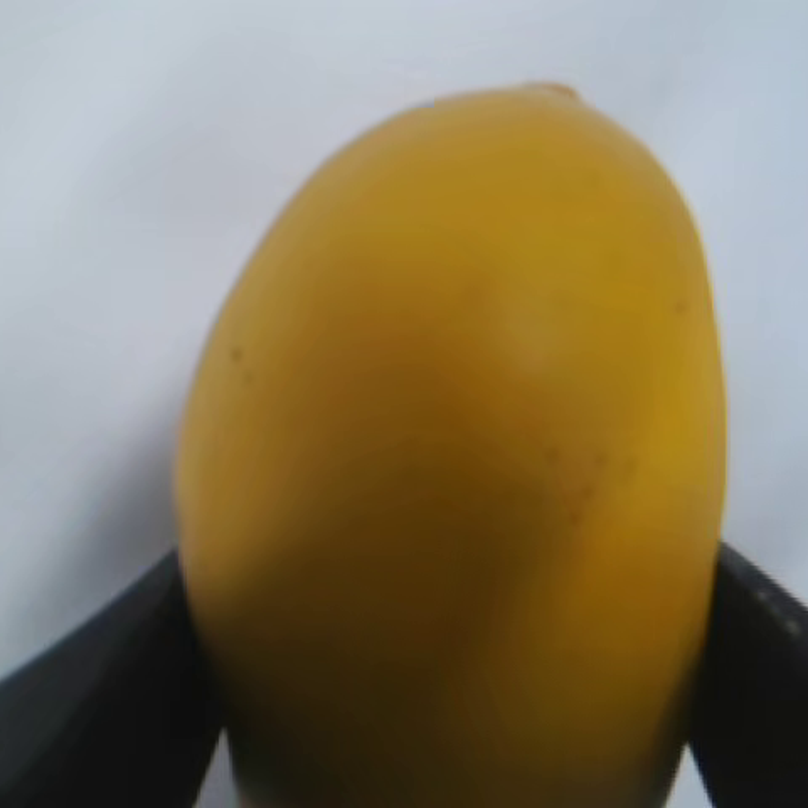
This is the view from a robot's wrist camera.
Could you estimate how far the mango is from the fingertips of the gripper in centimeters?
approx. 5.4 centimeters

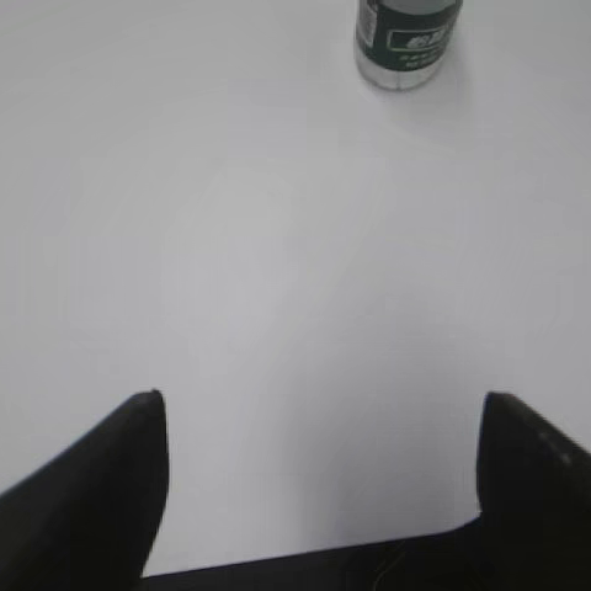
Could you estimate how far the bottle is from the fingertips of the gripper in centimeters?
approx. 27.7 centimeters

